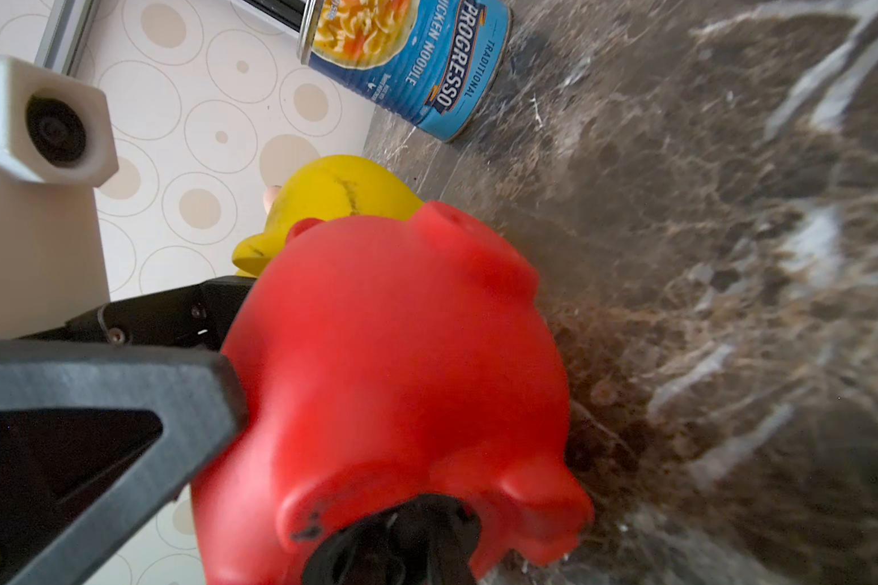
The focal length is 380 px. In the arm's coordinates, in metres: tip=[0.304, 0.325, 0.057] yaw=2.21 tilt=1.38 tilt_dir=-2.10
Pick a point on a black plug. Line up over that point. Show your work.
Black plug: pixel (398, 565)
Going straight down, the gripper lands at: (409, 540)
Gap right in the image: about 0.002 m
Gap up in the image: about -0.005 m
Image right, in the arm's axes = (cos(yaw), sin(yaw)) = (cos(2.21), sin(2.21)) = (-0.597, 0.803)
Image up, in the arm's axes = (-sin(yaw), cos(yaw)) = (-0.803, -0.597)
Move = gap right * image right + gap up * image up = 0.002 * (-0.597, 0.803) + (-0.005) * (-0.803, -0.597) = (0.003, 0.005) m
New position = tip + move = (0.304, 0.325) + (0.003, 0.005) = (0.307, 0.330) m
Length of the move = sqrt(0.003^2 + 0.005^2) = 0.006 m
Already lined up (within 0.02 m)? 0.006 < 0.02, so yes
